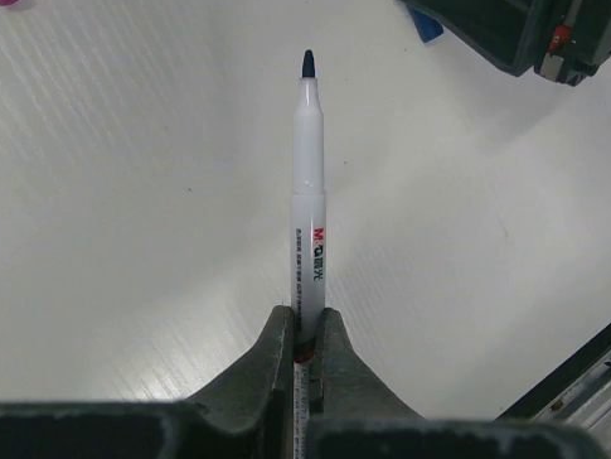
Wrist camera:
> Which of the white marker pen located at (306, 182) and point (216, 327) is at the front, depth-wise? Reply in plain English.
Going with the white marker pen located at (306, 182).
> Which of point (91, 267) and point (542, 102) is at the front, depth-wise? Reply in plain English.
Going with point (91, 267).
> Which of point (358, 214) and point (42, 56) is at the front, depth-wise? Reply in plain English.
Going with point (42, 56).
